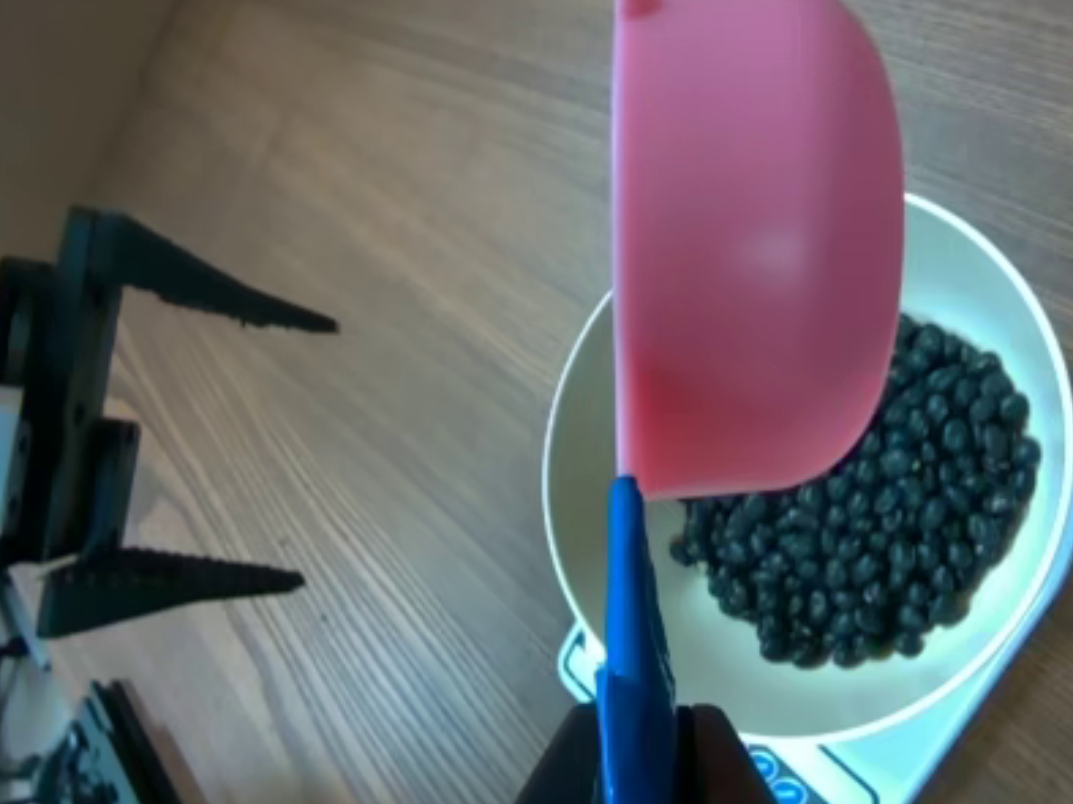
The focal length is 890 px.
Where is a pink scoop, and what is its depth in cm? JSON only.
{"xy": [755, 115], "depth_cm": 11.4}
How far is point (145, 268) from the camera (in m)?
0.287
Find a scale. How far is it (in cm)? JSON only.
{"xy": [845, 783], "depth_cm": 30.7}
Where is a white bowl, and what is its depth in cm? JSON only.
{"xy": [829, 701], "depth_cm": 26.9}
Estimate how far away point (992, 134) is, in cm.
34.9
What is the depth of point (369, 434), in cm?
51.7
